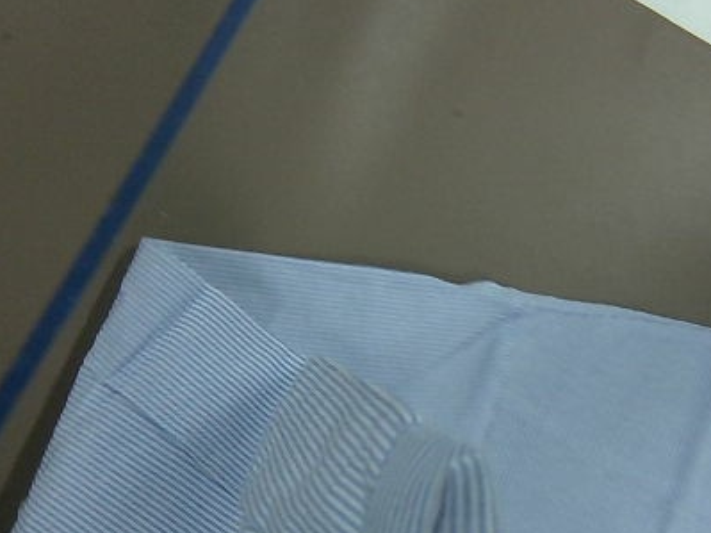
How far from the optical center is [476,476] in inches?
7.48

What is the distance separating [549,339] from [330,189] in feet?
0.433

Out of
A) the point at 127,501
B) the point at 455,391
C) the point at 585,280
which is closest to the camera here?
the point at 127,501

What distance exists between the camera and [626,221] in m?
0.435

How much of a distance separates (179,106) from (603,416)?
0.255 m

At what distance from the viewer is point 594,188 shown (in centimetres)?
43.6

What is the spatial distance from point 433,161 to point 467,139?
0.023m

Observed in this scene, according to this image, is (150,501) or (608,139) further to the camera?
(608,139)

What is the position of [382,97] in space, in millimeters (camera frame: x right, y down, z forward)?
(14, -85, 424)

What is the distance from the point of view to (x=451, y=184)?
0.420 m

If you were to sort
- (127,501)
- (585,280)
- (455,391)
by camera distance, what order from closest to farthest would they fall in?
(127,501) → (455,391) → (585,280)

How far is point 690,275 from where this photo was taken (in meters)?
0.436

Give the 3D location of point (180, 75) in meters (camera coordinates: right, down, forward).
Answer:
(-0.081, -0.089, 0.406)

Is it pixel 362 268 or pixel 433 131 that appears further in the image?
pixel 433 131

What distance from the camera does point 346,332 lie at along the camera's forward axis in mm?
391

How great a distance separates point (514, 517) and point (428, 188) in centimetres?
16.7

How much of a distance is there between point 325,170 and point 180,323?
101mm

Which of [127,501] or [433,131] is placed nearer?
[127,501]

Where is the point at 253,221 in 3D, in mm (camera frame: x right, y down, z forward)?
(-47, -21, 396)

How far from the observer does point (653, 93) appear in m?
0.458

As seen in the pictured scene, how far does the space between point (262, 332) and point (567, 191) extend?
17.6 centimetres

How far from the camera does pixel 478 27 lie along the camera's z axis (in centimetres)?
44.5

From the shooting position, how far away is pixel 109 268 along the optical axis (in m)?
0.378
